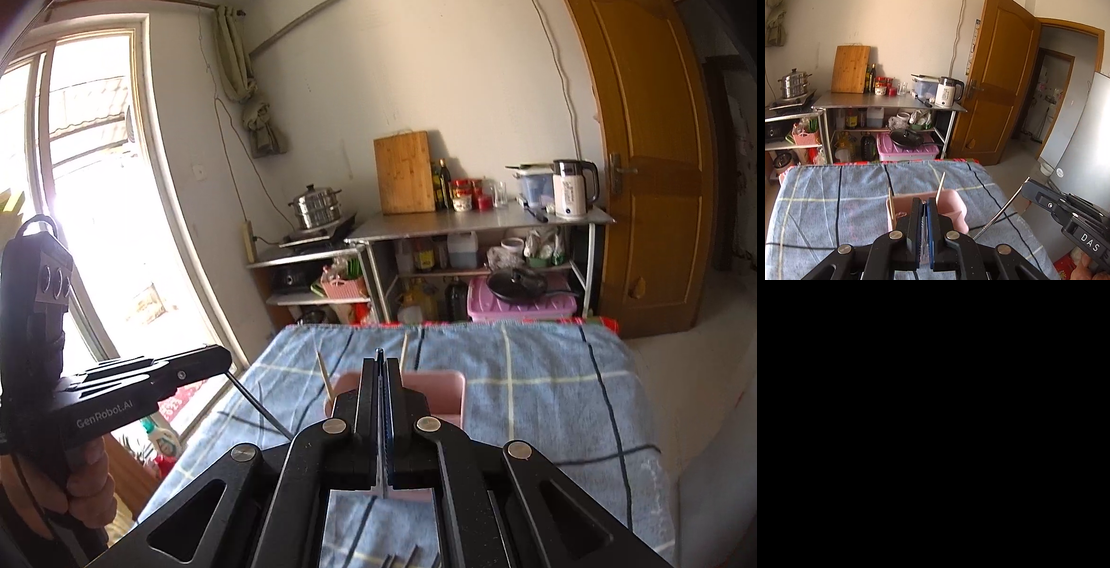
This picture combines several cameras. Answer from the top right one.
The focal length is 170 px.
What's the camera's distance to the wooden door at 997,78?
The estimated depth of the wooden door at 997,78 from the camera is 1458 mm.
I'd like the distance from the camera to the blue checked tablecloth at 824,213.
From where the picture was taken, the blue checked tablecloth at 824,213 is about 335 mm away.
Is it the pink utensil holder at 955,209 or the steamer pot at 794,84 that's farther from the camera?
When the pink utensil holder at 955,209 and the steamer pot at 794,84 are compared by camera distance, the farther is the steamer pot.
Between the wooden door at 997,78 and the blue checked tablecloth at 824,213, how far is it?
Measured in 3D, the distance from the blue checked tablecloth at 824,213 to the wooden door at 997,78 is 1631 mm.
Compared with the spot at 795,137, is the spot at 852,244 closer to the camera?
Yes.
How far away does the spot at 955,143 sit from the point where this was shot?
The depth of the spot at 955,143 is 1689 mm.
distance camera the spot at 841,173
The depth of the spot at 841,173 is 478 mm.
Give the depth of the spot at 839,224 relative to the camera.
The distance between the lens and the spot at 839,224 is 320 mm.
